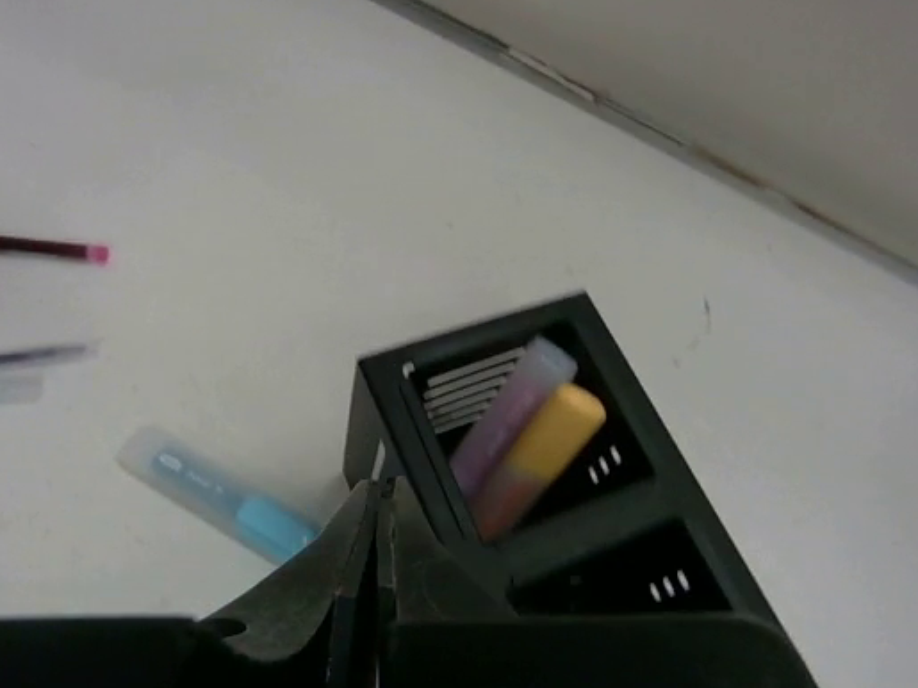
If the blue-capped highlighter at (154,458) were moved slightly leftward in the frame, would it get farther from the yellow cap at (571,416) in the image?
yes
Which direction should a lid resting on the blue-capped highlighter at (154,458) be shifted in the image to cover the yellow cap at (571,416) instead, right or left?
right
Scanning this image left to right, as in English, would you reach the black two-compartment organizer at (626,539) before or after the centre?
after
If this image were projected onto a see-through screen, is the black two-compartment organizer at (626,539) on the right or left for viewers behind the screen?
left
